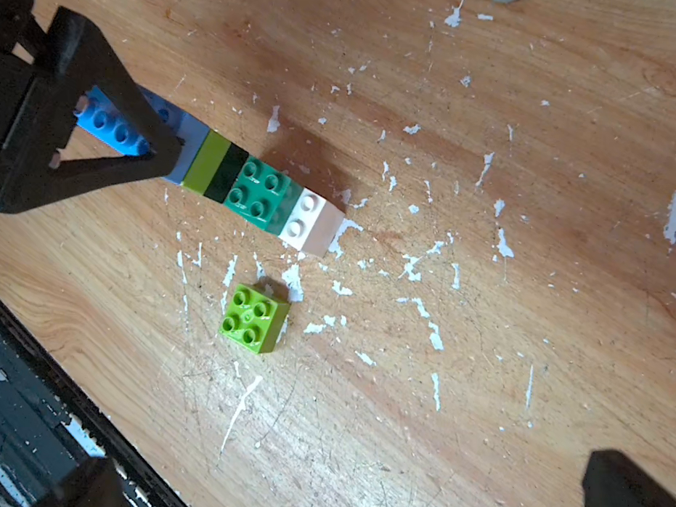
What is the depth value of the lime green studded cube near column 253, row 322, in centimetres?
30.6 centimetres
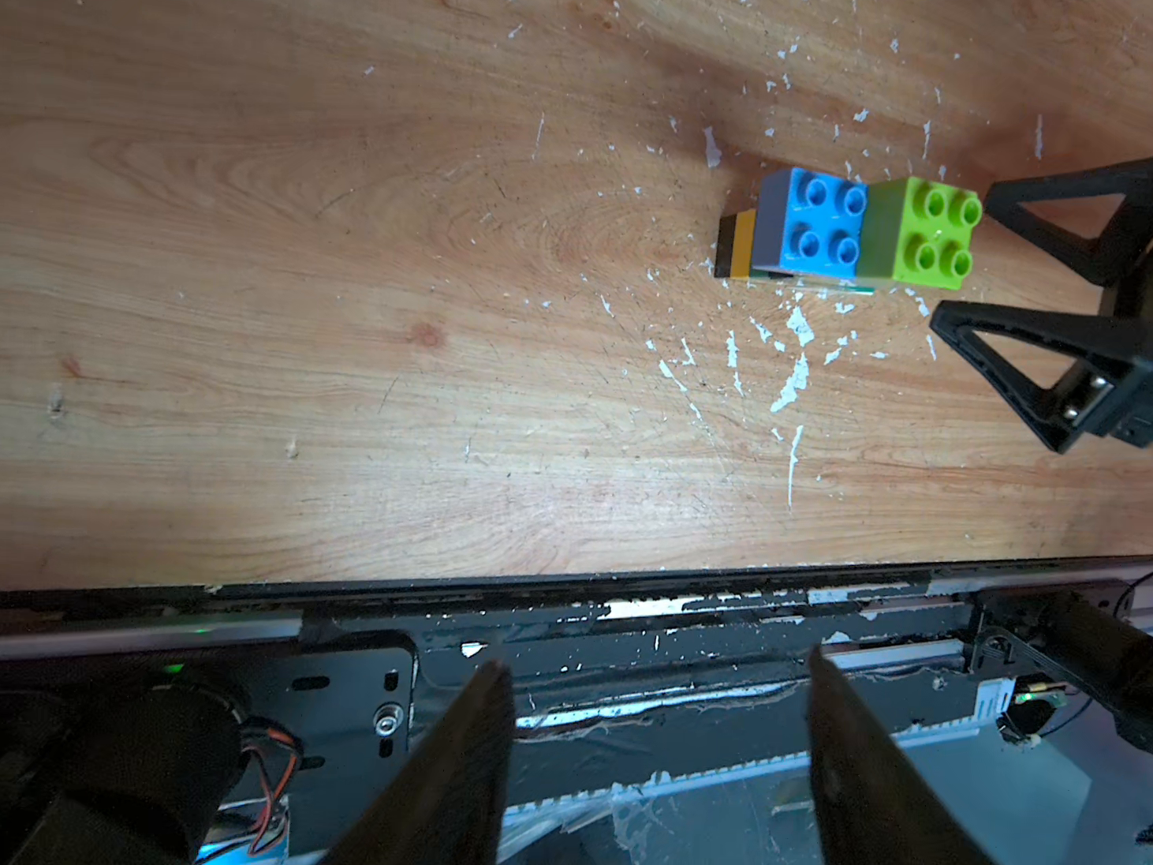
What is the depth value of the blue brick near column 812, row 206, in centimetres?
17.9 centimetres
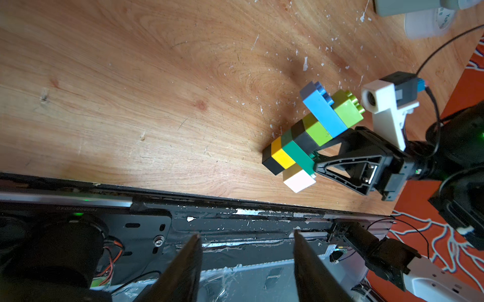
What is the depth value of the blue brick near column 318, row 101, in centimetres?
18.9 centimetres
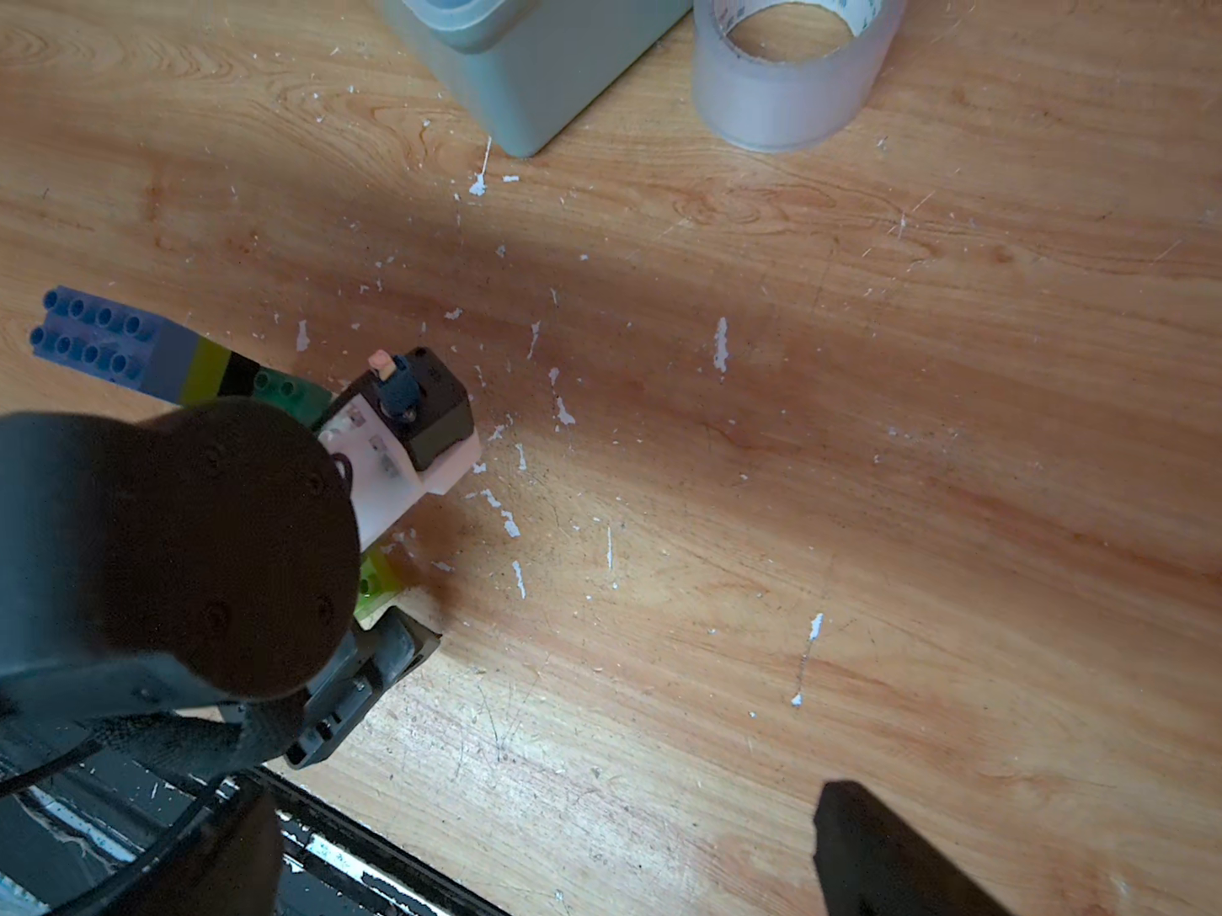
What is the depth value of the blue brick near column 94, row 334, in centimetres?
24.4 centimetres
